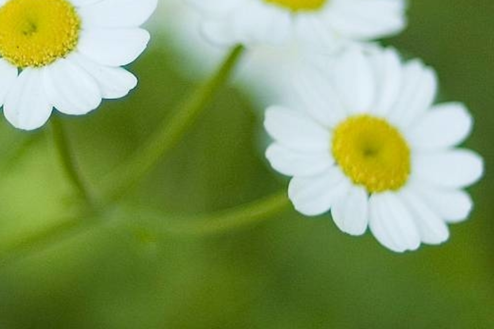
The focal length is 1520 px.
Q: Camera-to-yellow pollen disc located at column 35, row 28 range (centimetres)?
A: 12.3
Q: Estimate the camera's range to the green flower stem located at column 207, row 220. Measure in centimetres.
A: 13.5
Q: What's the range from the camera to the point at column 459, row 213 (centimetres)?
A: 13.0
